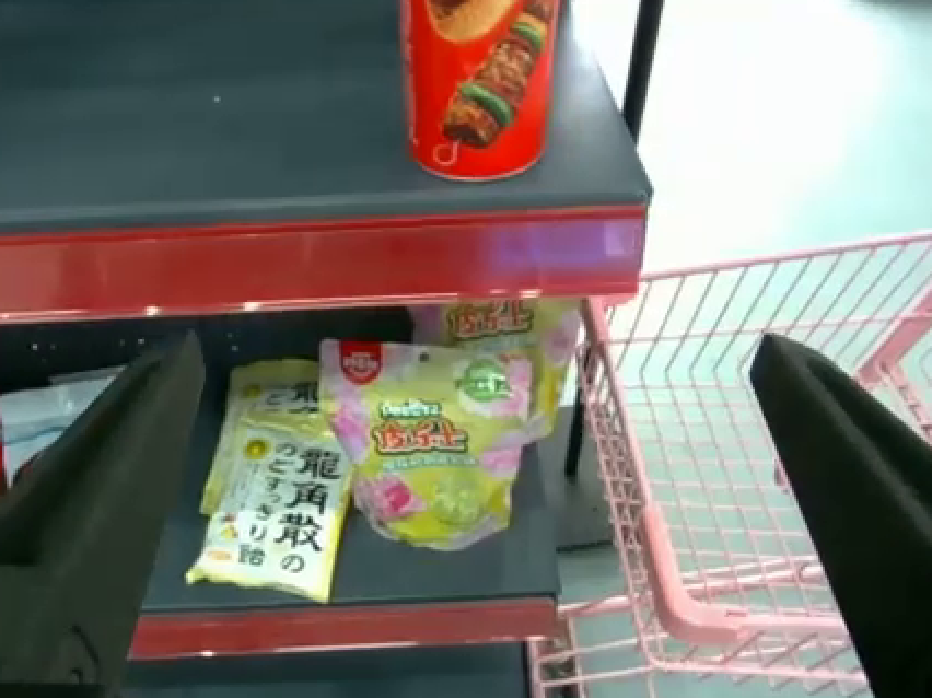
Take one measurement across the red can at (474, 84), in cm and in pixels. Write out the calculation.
Actual size ~ 6.0 cm
Endpoints: (408, 84), (550, 84)
Apparent size = 550 - 408 = 142 px
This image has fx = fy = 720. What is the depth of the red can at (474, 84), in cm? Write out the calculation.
Depth = focal length * actual size / apparent size = 720 * 6.0 / 142 = 30.4 cm
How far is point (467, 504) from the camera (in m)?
0.62
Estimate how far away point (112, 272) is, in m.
0.32
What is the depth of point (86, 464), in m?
0.09
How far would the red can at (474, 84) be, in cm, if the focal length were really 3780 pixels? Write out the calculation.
Depth = focal length * actual size / apparent size = 3780 * 6.0 / 142 = 159.7 cm
